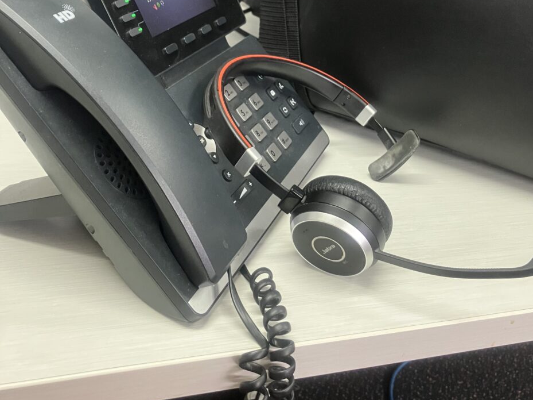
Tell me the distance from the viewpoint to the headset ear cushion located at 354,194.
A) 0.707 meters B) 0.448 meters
B) 0.448 meters
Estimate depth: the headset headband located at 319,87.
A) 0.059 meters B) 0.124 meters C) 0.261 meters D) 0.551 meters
D) 0.551 meters
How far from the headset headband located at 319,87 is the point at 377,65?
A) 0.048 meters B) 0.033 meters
A) 0.048 meters
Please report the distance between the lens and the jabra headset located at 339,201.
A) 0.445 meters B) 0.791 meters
A) 0.445 meters
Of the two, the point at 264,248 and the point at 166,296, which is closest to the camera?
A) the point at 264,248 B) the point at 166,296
B) the point at 166,296
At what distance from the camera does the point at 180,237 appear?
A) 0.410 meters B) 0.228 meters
A) 0.410 meters
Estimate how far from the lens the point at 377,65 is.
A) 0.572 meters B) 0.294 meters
A) 0.572 meters
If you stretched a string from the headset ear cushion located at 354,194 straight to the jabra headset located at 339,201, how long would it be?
0.009 meters
